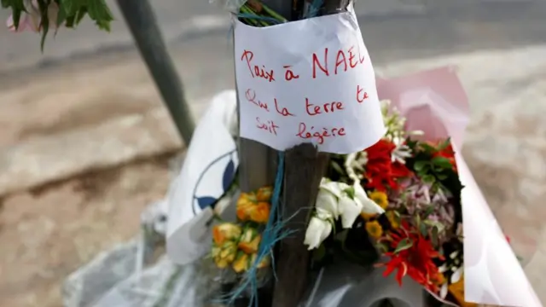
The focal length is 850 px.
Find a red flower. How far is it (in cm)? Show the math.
Position in the image: (413, 258)
Edge pixels: (394, 232), (437, 292)
Size in pixels = √((437 − 394)² + (292 − 232)²) = 74 px
Physical size ≈ 11.0 cm
Distance from the camera = focal length × physical size / size in pixels = 850 × 11.0 / 74 = 126.4 cm
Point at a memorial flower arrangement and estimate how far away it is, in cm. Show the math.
Position in the image: (243, 234)
Edge pixels: (226, 268), (264, 187)
Size in pixels = √((264 − 226)² + (268 − 187)²) = 89 px
Physical size ≈ 13.9 cm
Distance from the camera = focal length × physical size / size in pixels = 850 × 13.9 / 89 = 132.8 cm
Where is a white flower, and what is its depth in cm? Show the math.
Position in the image: (318, 228)
Edge pixels: (309, 249), (326, 211)
Size in pixels = √((326 − 309)² + (249 − 211)²) = 42 px
Physical size ≈ 5.9 cm
Distance from the camera = focal length × physical size / size in pixels = 850 × 5.9 / 42 = 119.4 cm
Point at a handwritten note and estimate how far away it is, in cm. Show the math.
Position in the image: (308, 85)
Edge pixels: (235, 43), (383, 124)
Size in pixels = √((383 − 235)² + (124 − 43)²) = 169 px
Physical size ≈ 21.3 cm
Distance from the camera = focal length × physical size / size in pixels = 850 × 21.3 / 169 = 107.1 cm
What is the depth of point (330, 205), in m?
1.236
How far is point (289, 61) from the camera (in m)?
1.044
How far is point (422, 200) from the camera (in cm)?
131.1
